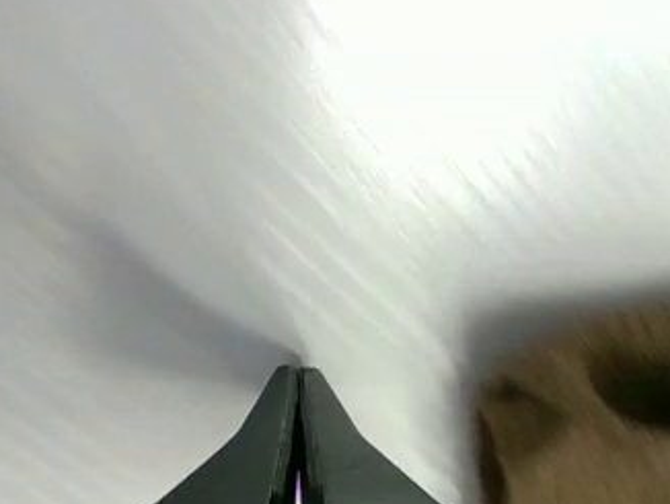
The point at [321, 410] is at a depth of 0.118 meters.
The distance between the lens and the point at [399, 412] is 0.157 meters.
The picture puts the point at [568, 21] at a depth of 0.127 meters.
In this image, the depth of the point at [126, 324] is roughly 0.138 meters.
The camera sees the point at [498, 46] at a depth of 0.127 meters.
